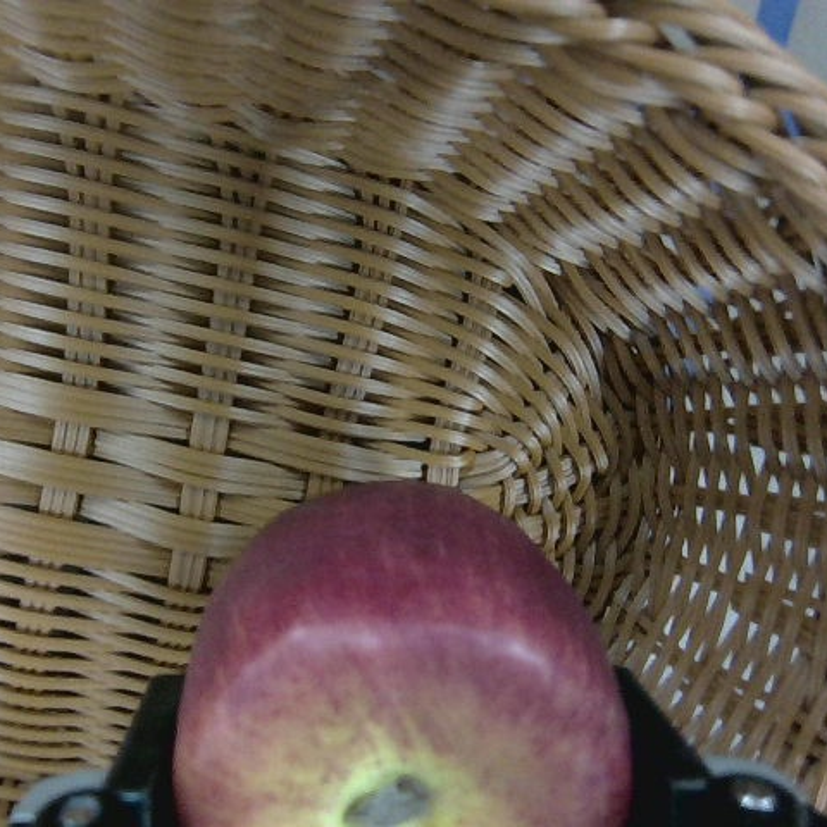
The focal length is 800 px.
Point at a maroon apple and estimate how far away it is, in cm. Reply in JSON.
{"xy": [398, 667], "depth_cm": 11.1}
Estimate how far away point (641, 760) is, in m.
0.12
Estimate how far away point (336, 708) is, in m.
0.11
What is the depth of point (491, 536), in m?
0.13
